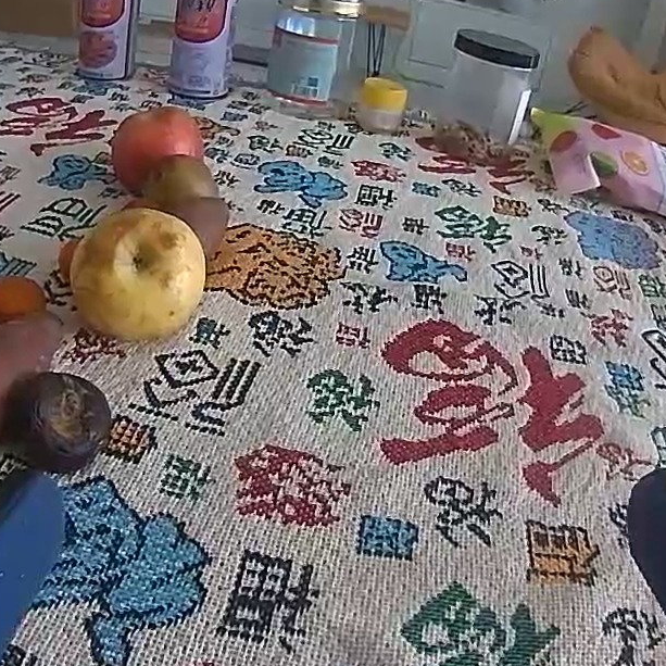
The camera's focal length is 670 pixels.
Operator: Which way does the yellow apple located at (141, 261) need to move, left or right, to be horizontally centred in the photo?
Robot: right
Operator: Based on the photo, is the yellow apple located at (141, 261) narrow enough to grip with fingers that open to 3.2 centimeters? Return a boolean.
Robot: False
